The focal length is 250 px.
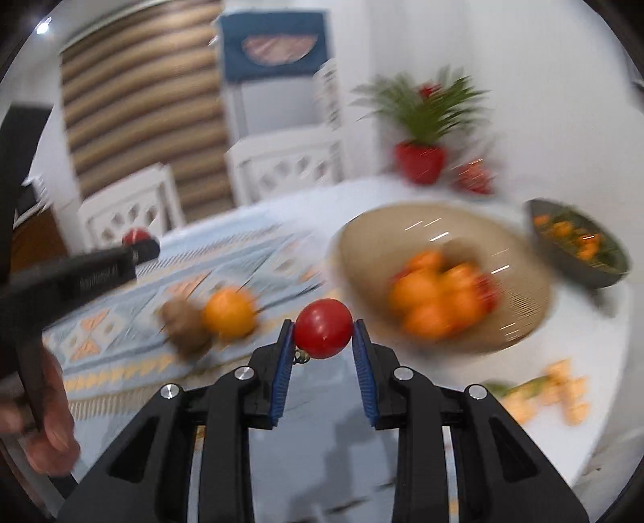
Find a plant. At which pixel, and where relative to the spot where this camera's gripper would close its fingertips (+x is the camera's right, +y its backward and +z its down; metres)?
(420, 161), offset (0.258, -0.448, -0.312)

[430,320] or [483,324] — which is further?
[483,324]

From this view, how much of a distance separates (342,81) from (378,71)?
18.2cm

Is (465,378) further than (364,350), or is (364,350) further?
(465,378)

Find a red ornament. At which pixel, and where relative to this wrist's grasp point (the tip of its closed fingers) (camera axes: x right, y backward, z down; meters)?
(473,177), offset (0.370, -0.373, -0.254)

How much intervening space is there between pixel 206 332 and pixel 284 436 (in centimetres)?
13.8

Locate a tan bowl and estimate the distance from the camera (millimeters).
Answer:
(402, 229), 355 millimeters

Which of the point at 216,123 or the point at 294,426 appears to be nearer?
the point at 294,426

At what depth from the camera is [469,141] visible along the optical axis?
1.838 feet

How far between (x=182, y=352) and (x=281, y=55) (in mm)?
1207

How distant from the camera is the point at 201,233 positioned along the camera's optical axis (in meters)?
0.509

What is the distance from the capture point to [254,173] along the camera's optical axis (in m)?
0.671

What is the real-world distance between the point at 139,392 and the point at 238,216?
0.449m

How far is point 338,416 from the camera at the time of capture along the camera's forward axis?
175mm

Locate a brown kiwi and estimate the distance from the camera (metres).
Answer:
[185,326], 0.222 metres

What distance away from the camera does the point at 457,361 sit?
21.5 cm

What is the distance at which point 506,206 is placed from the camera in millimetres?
511

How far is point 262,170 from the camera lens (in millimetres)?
679

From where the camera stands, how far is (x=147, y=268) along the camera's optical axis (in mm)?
390

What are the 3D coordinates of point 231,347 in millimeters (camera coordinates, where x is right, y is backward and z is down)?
(-98, -245, 89)

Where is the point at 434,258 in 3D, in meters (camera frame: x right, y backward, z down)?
(0.147, -0.302, -0.009)
